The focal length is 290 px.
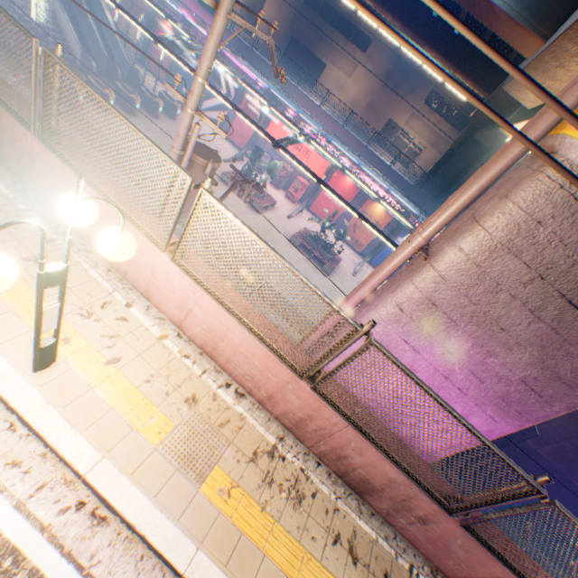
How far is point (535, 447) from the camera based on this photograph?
1462 cm

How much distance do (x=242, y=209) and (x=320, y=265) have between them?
6.90 meters

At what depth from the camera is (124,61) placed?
23.5 metres

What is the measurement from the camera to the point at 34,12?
50.5ft

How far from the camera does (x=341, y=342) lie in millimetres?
3307

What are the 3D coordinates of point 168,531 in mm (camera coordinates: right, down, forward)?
(-1237, 2488, 2965)

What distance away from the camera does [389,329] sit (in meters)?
4.85

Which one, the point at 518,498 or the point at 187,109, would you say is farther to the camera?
the point at 187,109

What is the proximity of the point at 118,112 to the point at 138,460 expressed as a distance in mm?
3935

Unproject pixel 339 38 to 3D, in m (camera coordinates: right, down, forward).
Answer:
(6.53, -32.66, 37.66)

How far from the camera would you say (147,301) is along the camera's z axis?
4527 millimetres

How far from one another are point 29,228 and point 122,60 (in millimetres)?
27888

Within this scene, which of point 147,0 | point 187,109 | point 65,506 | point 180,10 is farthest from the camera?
point 180,10

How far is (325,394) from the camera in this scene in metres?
3.75

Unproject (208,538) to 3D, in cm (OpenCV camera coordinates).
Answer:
(-87, 268, 310)

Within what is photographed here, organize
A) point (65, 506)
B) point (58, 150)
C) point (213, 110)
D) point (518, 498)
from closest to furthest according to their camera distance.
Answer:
point (65, 506) < point (518, 498) < point (58, 150) < point (213, 110)

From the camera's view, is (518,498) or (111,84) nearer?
(518,498)

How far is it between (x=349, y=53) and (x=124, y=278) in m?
46.5

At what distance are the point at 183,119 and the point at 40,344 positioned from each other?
447cm

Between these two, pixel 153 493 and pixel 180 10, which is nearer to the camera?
pixel 153 493

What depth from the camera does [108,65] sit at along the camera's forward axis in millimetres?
22000

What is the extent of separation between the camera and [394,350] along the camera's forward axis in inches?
196

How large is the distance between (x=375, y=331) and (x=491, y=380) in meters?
1.86
